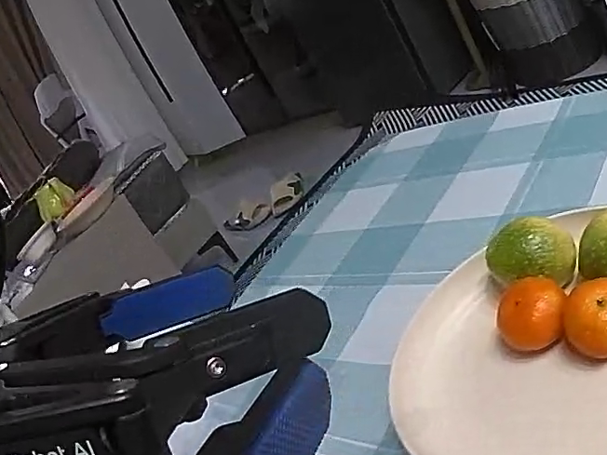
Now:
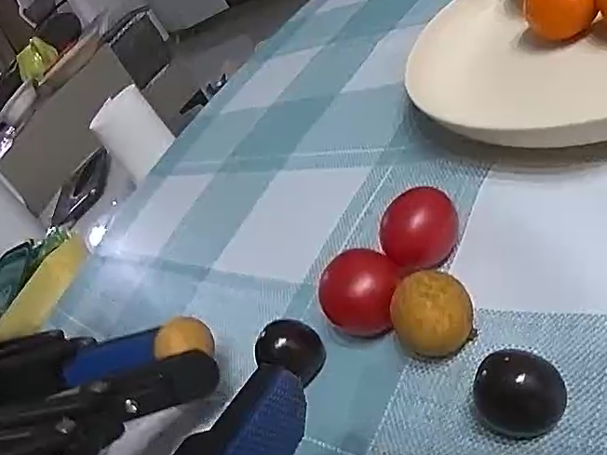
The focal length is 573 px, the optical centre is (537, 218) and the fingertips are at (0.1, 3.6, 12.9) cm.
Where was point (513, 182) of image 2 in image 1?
out of view
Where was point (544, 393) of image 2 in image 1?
out of view
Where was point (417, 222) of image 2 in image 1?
out of view
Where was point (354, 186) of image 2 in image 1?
out of view
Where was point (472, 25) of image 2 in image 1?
[452, 322]
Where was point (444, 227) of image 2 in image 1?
out of view
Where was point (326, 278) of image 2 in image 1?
out of view
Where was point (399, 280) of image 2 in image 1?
out of view
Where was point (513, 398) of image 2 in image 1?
out of view
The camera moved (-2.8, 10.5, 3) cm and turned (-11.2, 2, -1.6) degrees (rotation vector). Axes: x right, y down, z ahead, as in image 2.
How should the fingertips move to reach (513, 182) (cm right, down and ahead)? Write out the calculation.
Same point in image 1: out of view, so can't triangulate
Estimated depth ≈ 23.7 cm
Right of the camera = (x − centre x) × depth / focal length = (513 − 537) × 23.7 / 573 = -1.0 cm
Down from the camera = (y − centre y) × depth / focal length = (182 − 218) × 23.7 / 573 = -1.5 cm
Offset = (right, down, depth) − fingertips = (-1.0, -1.5, 23.7) − (0.1, 3.6, 12.9) = (-1.1, -5.1, 10.8) cm
Would the fingertips close on that exact spot? no
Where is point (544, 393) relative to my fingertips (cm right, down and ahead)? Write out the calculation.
Same point in image 1: out of view, so can't triangulate
Estimated depth ≈ 14.9 cm
Right of the camera ≈ 0.2 cm
Down from the camera ≈ 4.7 cm
Offset = (right, down, depth) − fingertips = (0.2, 4.7, 14.9) − (0.1, 3.6, 12.9) = (0.1, 1.1, 2.0) cm
Would the fingertips close on that exact spot? no
